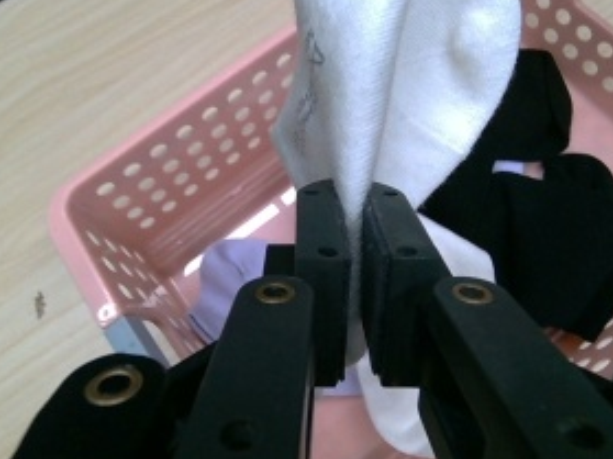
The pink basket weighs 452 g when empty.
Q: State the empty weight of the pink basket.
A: 452 g
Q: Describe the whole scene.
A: A black two-fingered gripper is pinching a piece of white fabric that looks like a sock above a pink plastic basket with round holes in its sides. Inside the basket are black, white and light purple fabric items. The basket sits on a pale surface with a wood-grain look.
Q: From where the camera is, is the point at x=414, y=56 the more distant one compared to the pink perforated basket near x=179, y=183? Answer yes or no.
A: no
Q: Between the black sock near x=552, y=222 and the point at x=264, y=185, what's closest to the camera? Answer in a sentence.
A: Comparing the black sock near x=552, y=222 with the point at x=264, y=185, the nearer to the camera is the black sock near x=552, y=222.
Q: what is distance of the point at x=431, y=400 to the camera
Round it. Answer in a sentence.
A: The distance between the lens and the point at x=431, y=400 is 8 centimeters.
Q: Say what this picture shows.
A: A black gripper holds a white sock-like item over a pink perforated basket containing more fabric items.
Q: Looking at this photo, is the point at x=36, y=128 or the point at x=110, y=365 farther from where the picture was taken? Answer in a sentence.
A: Between the point at x=36, y=128 and the point at x=110, y=365, the one lying at greater depth is the point at x=36, y=128.
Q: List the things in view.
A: Gripper, pink basket, white, black and purple fabric items, wood-look surface
